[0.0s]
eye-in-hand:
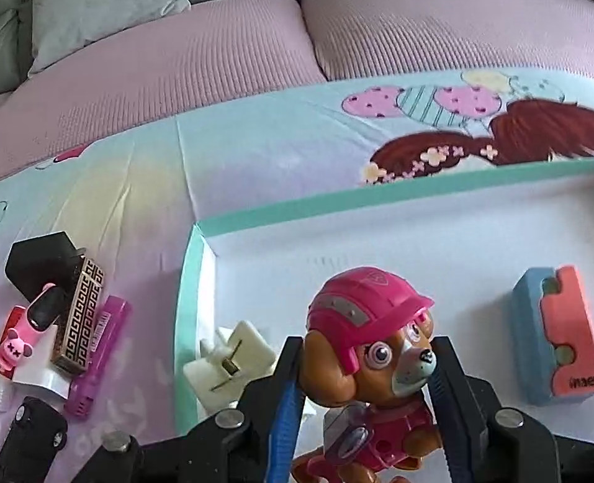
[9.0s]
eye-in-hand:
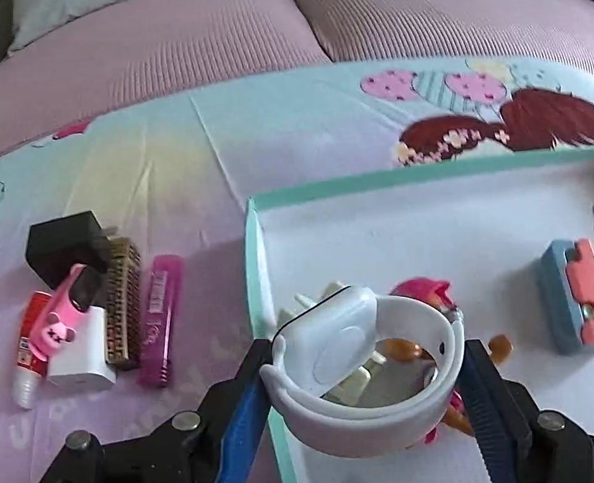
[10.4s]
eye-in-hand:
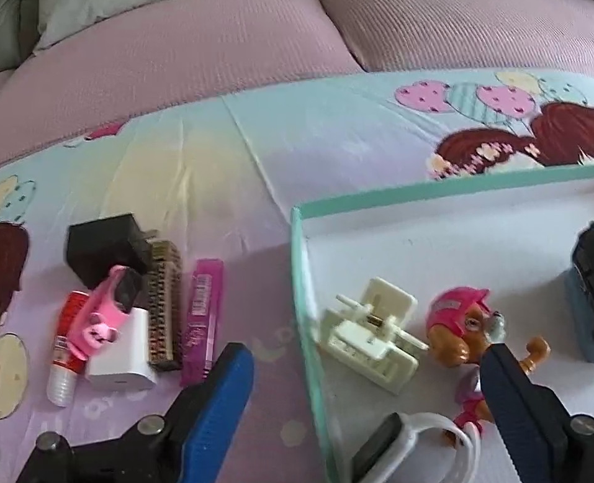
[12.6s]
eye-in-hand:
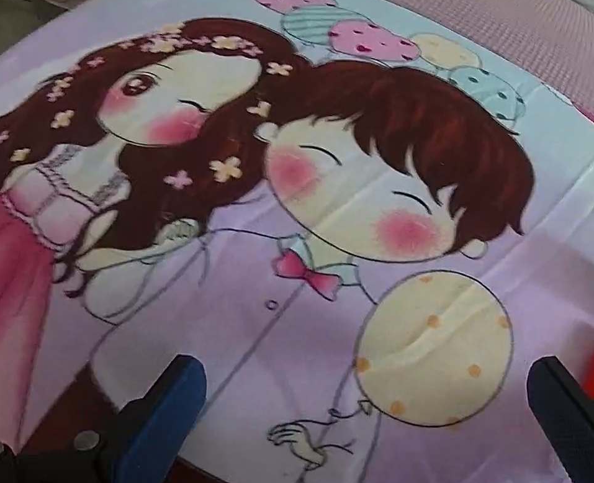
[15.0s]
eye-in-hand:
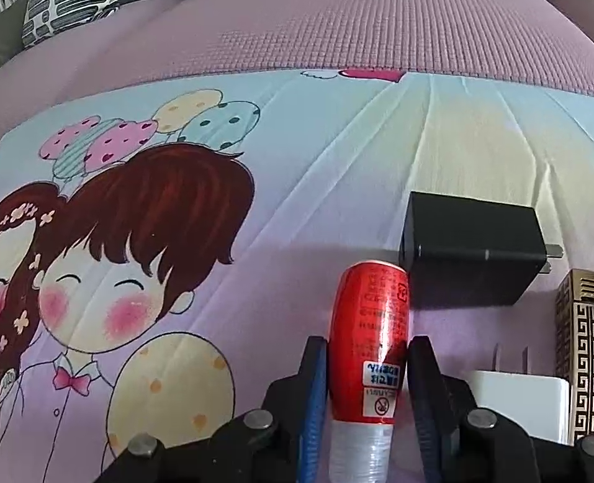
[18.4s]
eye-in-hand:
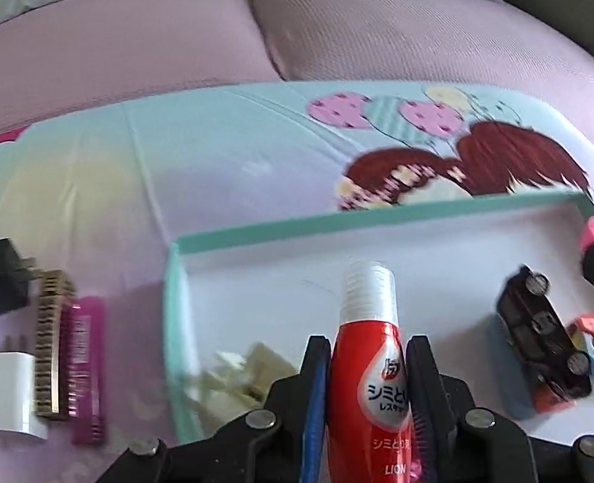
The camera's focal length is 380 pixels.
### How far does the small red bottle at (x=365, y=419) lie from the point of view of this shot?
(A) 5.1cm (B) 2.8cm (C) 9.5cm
C

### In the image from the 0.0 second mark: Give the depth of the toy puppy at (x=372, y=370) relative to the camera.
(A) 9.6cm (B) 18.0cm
A

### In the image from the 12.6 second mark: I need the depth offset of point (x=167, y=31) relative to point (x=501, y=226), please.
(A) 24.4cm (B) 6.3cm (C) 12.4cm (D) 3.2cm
B

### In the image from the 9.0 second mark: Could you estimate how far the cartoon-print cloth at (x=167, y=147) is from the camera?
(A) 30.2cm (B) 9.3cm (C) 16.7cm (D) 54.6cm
A

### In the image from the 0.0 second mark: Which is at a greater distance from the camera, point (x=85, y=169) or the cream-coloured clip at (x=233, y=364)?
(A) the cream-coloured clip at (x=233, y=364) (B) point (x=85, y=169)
B

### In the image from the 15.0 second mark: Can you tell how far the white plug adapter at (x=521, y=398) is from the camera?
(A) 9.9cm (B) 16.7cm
A

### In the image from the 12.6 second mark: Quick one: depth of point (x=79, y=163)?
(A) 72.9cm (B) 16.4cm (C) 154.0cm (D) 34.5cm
B

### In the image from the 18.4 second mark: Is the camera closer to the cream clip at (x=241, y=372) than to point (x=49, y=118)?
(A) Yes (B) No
A

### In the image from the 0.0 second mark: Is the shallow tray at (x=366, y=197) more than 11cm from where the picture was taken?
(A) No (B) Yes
B

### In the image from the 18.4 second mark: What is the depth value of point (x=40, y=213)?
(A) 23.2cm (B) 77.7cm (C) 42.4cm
A

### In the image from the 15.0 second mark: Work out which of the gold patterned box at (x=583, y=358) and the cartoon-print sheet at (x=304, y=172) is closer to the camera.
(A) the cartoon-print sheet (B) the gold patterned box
B

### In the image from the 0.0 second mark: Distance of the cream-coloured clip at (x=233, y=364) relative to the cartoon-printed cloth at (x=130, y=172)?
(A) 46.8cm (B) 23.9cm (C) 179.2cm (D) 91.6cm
B

